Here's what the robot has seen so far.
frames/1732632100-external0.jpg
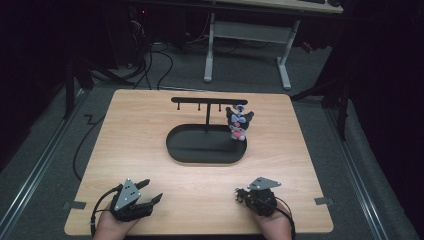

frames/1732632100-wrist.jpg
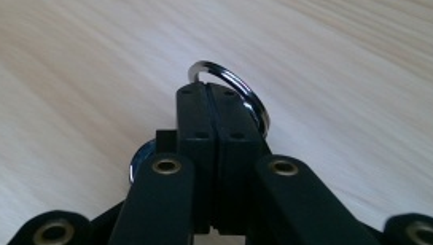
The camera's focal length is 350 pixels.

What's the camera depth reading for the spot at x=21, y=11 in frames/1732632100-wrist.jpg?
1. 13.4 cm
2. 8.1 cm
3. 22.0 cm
1
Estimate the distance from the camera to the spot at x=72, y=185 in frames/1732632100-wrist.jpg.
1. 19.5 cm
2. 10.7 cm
2
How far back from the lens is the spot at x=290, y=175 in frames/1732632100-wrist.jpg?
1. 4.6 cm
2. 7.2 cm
2
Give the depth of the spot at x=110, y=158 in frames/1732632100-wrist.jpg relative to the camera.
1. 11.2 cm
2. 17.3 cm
1
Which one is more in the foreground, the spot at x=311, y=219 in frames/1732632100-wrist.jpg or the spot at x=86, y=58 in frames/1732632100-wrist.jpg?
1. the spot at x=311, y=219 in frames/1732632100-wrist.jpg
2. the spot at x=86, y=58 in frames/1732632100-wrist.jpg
1
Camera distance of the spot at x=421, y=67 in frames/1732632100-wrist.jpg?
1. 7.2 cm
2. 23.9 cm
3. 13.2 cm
3
